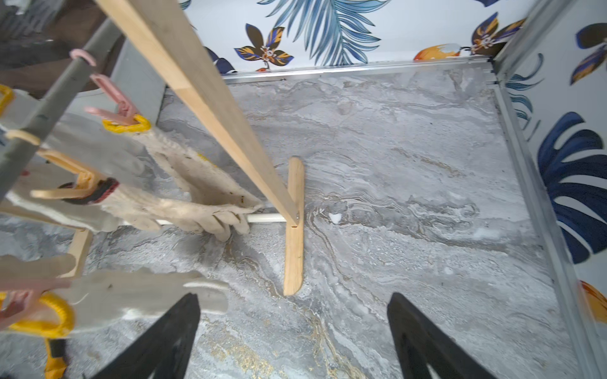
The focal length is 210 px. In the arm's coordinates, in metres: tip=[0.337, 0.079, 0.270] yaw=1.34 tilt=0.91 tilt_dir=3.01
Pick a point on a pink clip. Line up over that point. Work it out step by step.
Pink clip: pixel (76, 53)
Going straight down, the gripper lands at: (315, 296)
Offset right in the picture ≈ -0.160 m
Offset up in the picture ≈ 0.150 m
Picture right, in the arm's axes = (cos(yaw), sin(yaw)) = (cos(1.34), sin(1.34)) = (0.229, 0.973)
Picture up, in the arm's axes = (-sin(yaw), cos(yaw)) = (-0.973, 0.229)
Move = offset right × picture right + offset up × picture up = -0.160 × (0.229, 0.973) + 0.150 × (-0.973, 0.229) = (-0.183, -0.121) m
Goal = tip + move = (0.337, 0.079) + (-0.183, -0.121) = (0.154, -0.042) m
Length of the move = √((-0.183)² + (-0.121)²) = 0.219 m
Lined up before moving (within 0.02 m)? 0.219 ≥ 0.02, so no
